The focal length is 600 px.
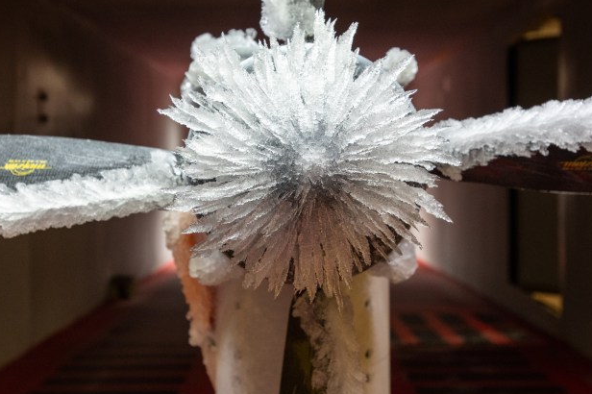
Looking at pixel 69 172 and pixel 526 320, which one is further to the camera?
pixel 526 320

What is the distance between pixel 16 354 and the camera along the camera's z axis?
3.30m

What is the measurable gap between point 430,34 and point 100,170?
4.34 metres

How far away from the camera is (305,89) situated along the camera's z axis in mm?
491

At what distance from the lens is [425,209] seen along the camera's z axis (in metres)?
0.55

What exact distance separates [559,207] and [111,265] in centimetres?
332

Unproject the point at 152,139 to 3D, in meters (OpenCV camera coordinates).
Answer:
(-1.50, -0.60, 6.30)

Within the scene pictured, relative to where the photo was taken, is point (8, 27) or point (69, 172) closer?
point (69, 172)

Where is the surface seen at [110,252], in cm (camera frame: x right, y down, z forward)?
(-146, 43, 479)

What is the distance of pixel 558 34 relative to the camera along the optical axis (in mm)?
3735

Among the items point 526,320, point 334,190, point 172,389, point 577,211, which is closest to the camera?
point 334,190

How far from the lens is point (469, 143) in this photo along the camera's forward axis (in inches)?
23.1

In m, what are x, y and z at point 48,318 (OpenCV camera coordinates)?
(-1.49, 0.73, 3.71)

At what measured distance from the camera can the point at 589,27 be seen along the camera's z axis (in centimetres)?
309

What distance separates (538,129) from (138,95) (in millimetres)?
5567

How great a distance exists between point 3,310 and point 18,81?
1.25 m

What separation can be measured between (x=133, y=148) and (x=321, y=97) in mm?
271

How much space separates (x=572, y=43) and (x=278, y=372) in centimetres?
317

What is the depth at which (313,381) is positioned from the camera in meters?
0.64

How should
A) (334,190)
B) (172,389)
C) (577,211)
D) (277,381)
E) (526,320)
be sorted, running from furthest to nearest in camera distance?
(526,320)
(577,211)
(172,389)
(277,381)
(334,190)

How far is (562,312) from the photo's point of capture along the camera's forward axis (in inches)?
136

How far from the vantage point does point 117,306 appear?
4.54 m

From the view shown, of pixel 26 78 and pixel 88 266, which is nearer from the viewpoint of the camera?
pixel 26 78
